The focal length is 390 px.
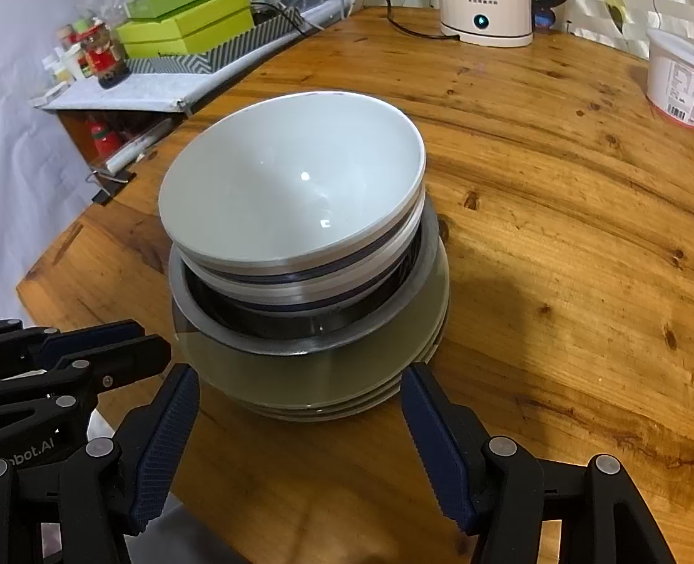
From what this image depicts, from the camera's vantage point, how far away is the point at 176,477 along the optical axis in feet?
0.562

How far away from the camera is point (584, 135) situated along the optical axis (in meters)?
0.295

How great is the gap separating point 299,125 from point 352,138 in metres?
0.029

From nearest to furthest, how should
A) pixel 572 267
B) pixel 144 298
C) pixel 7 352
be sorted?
pixel 7 352, pixel 572 267, pixel 144 298

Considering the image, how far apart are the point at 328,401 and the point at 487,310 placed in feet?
0.352

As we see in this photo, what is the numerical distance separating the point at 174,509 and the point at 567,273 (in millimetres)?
340

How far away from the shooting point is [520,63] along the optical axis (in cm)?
39.3

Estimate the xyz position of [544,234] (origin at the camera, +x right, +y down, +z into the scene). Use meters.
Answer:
(0.135, -0.031, 0.235)

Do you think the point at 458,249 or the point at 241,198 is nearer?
the point at 241,198

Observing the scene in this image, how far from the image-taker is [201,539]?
238 mm

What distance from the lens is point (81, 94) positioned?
0.627 metres

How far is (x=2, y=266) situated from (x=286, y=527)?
3.910 ft

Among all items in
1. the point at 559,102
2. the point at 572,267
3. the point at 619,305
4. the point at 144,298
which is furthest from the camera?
the point at 559,102

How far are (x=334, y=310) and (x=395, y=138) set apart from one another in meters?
0.079

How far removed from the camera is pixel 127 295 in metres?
0.250

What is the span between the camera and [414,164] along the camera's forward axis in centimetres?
14.1

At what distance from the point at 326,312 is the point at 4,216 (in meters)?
1.167

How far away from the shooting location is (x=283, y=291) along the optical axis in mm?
130

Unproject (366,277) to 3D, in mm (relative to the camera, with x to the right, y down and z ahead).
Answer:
(7, -2, 135)

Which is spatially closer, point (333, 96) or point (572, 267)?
point (333, 96)

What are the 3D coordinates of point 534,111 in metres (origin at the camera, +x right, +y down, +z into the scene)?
(0.191, -0.164, 0.324)

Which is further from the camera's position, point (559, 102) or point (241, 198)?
point (559, 102)

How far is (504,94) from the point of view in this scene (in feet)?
1.141
